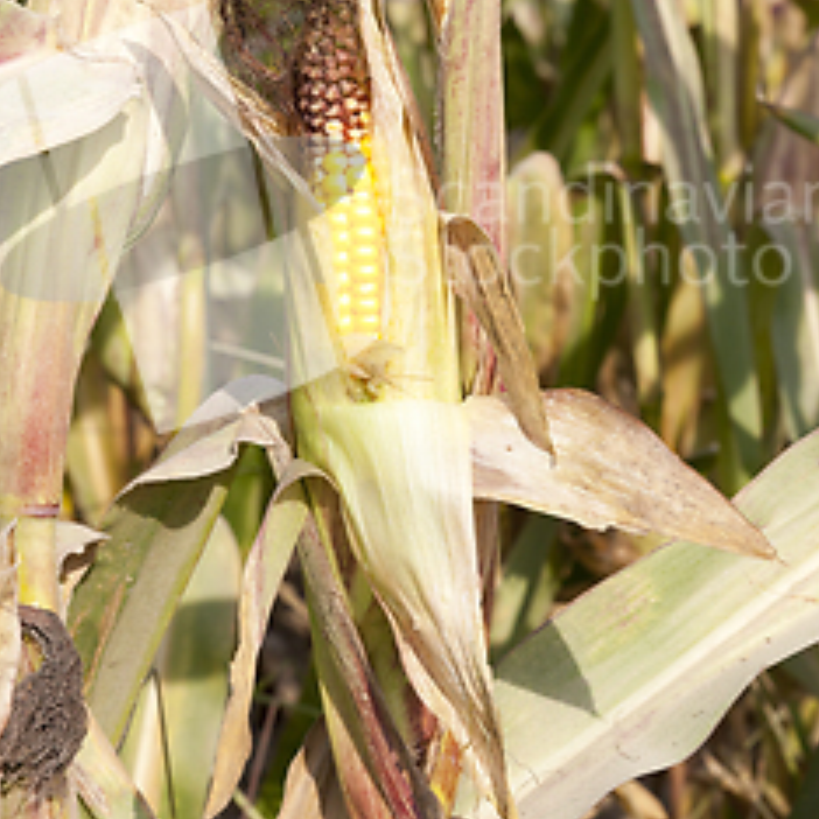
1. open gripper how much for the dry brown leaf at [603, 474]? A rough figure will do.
About 32 mm, judging by the image.
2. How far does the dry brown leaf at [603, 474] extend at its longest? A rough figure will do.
Roughly 93 mm at its longest.
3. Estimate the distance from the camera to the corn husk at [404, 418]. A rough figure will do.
Roughly 537 mm.
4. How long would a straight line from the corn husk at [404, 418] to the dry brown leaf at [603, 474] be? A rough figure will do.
Around 59 mm.
